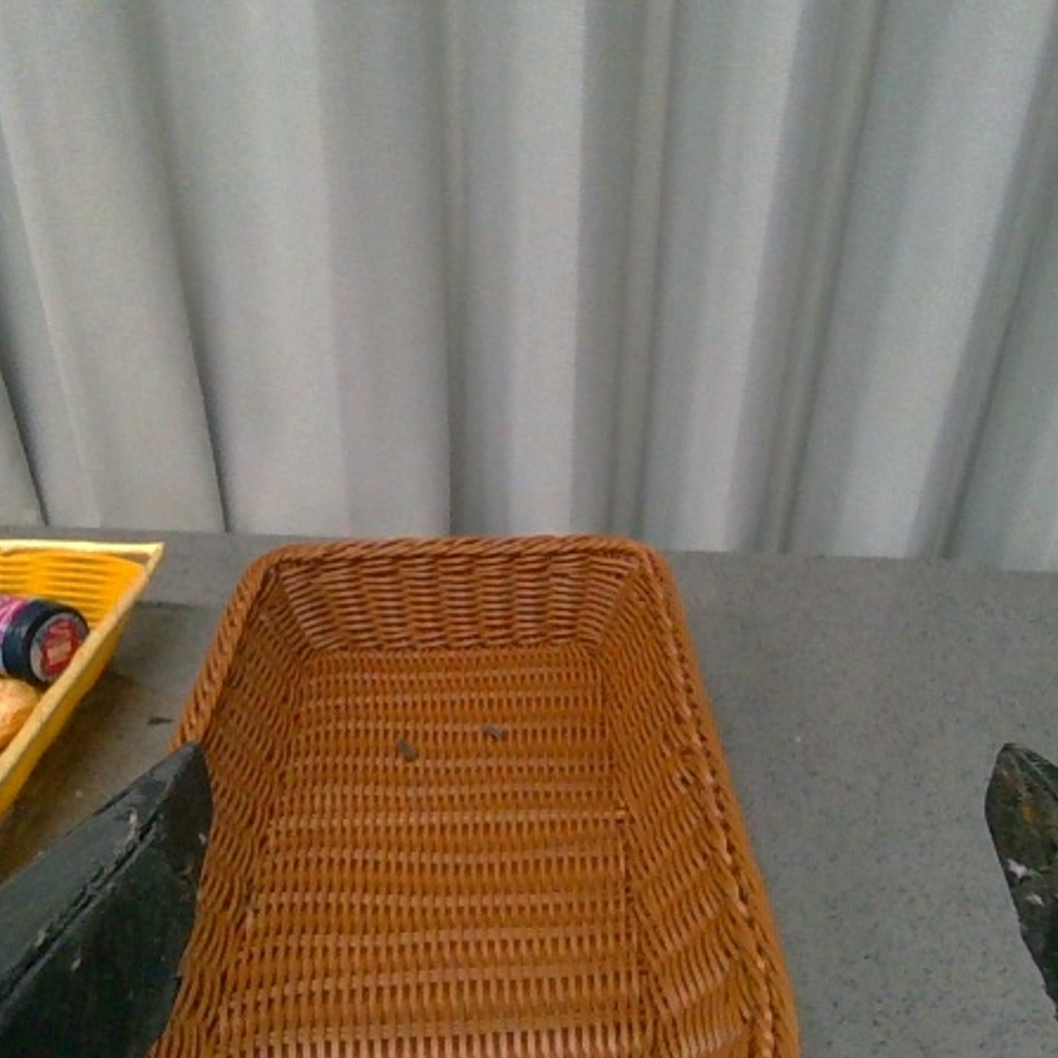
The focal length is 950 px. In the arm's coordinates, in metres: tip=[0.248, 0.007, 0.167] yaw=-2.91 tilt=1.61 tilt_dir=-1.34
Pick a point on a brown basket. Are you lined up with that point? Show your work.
Brown basket: at (484, 893)
Spot straight below the gripper: below the picture
Offset right in the picture ≈ -0.023 m
Offset up in the picture ≈ 0.214 m
Picture right, in the arm's axes = (cos(yaw), sin(yaw)) = (cos(-2.91), sin(-2.91)) = (-0.973, -0.230)
Picture up, in the arm's axes = (-sin(yaw), cos(yaw)) = (0.230, -0.973)
Move = offset right × picture right + offset up × picture up = -0.023 × (-0.973, -0.230) + 0.214 × (0.230, -0.973) = (0.072, -0.203) m
Target = tip + move = (0.248, 0.007) + (0.072, -0.203) = (0.320, -0.196) m
Length of the move = √(0.072² + (-0.203)²) = 0.215 m
Lined up (within 0.02 m)? 0.215 ≥ 0.02, so no
